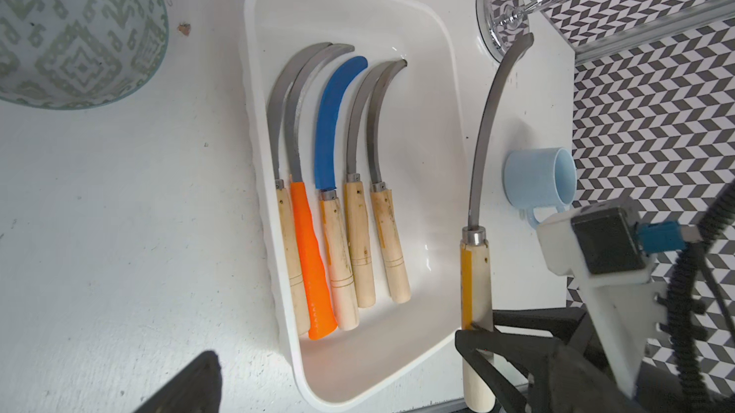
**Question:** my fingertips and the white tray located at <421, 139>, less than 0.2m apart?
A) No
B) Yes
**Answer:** A

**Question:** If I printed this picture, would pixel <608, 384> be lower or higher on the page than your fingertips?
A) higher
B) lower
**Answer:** B

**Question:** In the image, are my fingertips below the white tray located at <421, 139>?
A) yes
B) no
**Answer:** A

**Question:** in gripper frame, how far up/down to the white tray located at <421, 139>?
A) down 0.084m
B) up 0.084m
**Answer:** A

